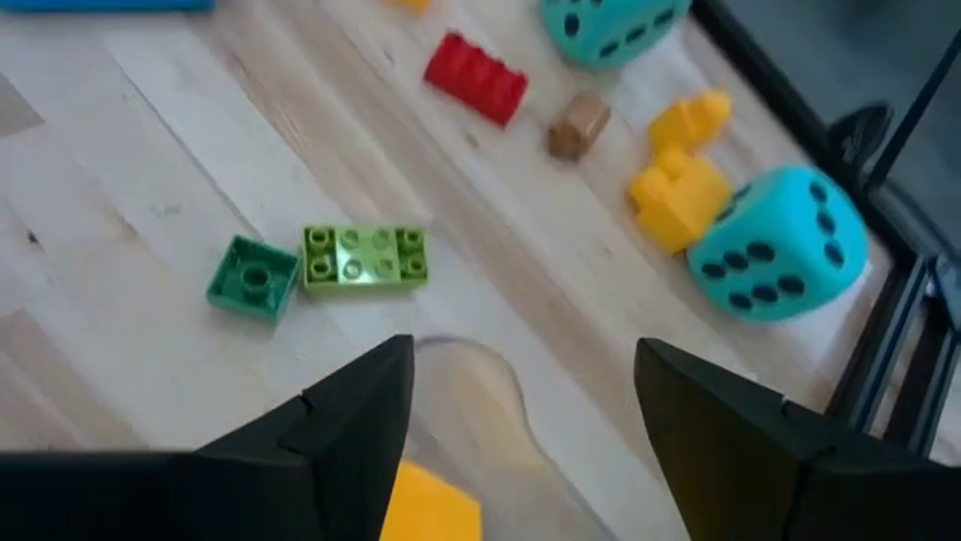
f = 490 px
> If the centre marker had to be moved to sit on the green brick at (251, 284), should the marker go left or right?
left
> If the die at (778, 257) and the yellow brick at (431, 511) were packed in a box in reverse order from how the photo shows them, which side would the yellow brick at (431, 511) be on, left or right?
right
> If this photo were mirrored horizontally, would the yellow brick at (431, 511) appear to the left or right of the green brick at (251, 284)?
left
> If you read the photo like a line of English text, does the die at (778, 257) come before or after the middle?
after
